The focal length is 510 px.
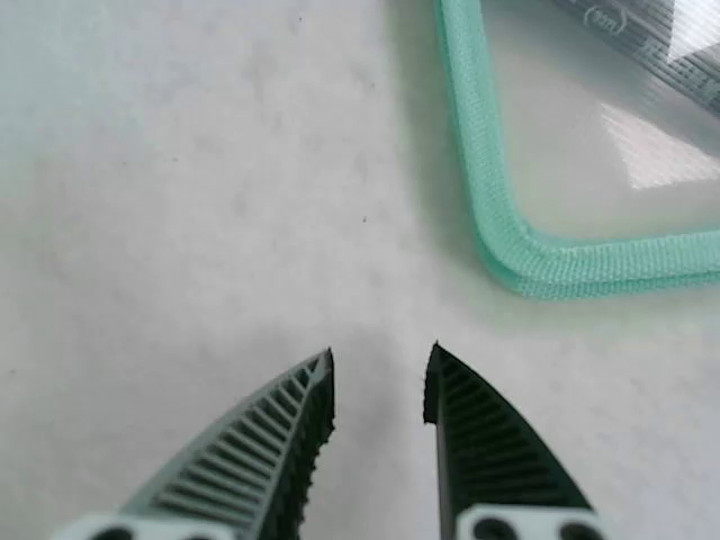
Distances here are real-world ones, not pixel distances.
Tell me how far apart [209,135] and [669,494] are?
0.207m

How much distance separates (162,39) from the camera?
0.668ft

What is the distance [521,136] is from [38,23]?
20.1cm

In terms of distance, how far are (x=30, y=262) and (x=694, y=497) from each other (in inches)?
9.87

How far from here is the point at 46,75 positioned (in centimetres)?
20.5

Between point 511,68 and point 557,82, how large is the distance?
0.019 meters

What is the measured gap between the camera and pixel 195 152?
0.195m

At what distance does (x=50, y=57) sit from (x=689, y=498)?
0.289 m

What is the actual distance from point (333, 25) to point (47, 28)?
0.388ft

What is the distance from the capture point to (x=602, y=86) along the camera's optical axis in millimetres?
196

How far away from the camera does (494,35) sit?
0.201 m

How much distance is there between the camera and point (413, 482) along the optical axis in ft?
0.577

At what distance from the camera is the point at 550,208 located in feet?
0.620

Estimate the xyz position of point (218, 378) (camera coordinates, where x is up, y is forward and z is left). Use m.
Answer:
(-0.039, 0.182, 0.051)

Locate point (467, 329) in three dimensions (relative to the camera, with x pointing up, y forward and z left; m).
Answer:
(-0.021, 0.182, -0.038)

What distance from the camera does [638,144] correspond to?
19.1 cm

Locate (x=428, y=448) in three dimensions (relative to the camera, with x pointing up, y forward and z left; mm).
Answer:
(-62, 177, -23)

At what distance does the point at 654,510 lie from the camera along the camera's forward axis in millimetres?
170
